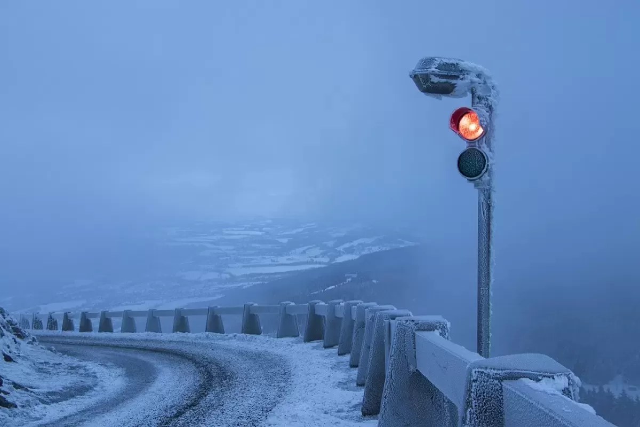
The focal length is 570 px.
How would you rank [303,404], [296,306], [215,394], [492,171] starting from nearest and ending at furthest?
1. [492,171]
2. [303,404]
3. [215,394]
4. [296,306]

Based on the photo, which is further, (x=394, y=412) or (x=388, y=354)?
(x=388, y=354)

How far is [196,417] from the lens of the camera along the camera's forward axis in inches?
256

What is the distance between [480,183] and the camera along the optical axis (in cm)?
533

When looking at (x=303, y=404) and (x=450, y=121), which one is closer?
(x=450, y=121)

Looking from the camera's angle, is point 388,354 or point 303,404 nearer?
point 388,354

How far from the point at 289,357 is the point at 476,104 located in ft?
22.9

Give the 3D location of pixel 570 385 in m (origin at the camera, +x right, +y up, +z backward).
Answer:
(0.93, -0.64, -2.11)

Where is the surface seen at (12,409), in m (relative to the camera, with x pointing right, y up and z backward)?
(-3.80, -2.41, -7.03)

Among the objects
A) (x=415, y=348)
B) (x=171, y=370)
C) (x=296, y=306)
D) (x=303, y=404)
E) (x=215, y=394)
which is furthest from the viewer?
(x=296, y=306)

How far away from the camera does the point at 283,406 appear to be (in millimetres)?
6691

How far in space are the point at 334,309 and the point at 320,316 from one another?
1.83 metres

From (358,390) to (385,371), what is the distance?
1354 millimetres

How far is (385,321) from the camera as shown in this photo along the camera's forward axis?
587cm

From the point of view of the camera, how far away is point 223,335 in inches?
614

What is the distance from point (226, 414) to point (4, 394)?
3080 mm

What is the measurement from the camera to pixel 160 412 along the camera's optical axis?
688 centimetres

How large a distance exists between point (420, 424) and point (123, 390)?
5.85m

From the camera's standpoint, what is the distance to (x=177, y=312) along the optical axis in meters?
17.5

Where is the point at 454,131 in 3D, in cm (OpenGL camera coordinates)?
(126, 78, -537)

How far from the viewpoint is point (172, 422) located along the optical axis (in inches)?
247

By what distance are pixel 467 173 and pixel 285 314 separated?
9.68 meters

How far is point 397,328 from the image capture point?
448 centimetres
